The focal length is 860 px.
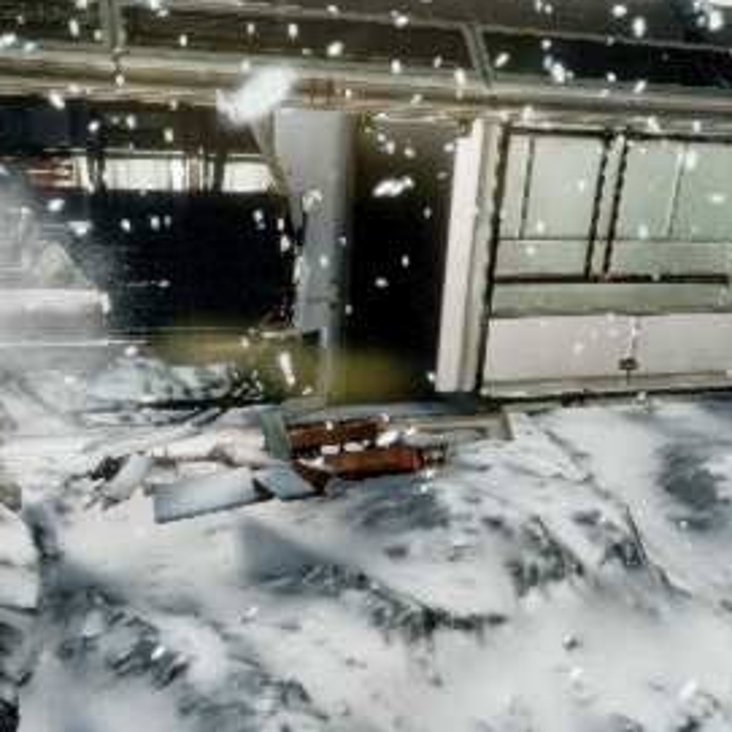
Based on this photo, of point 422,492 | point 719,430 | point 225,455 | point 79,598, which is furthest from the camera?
point 719,430

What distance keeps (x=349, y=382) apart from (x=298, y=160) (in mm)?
2381

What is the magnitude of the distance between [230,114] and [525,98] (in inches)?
318

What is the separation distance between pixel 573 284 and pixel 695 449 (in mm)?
2146

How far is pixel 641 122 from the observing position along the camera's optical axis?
956 cm

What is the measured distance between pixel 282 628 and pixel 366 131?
5.02 metres

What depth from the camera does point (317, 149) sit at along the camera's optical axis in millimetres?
7839

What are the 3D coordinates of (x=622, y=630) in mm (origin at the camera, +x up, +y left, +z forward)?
(-1879, -1801, 5891)

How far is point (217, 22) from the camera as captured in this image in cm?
1281

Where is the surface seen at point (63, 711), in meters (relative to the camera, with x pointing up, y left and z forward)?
(-1.97, 1.72, 4.62)

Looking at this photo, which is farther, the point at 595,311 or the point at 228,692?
the point at 595,311

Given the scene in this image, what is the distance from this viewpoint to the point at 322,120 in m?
7.84

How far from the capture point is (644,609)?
243 inches

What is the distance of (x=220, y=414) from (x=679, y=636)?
171 inches

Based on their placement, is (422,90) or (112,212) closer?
(422,90)

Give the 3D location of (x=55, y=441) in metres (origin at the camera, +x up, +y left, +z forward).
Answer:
(-0.69, 2.69, 7.40)

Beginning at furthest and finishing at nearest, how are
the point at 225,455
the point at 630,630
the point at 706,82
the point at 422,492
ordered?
the point at 706,82 > the point at 225,455 > the point at 422,492 > the point at 630,630

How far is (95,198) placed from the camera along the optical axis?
15679 mm

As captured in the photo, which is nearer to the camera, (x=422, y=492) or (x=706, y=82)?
(x=422, y=492)

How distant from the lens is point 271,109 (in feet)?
23.6

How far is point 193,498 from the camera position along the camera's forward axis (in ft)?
21.9

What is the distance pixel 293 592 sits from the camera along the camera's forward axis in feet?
17.8

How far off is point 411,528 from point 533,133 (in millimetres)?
4466
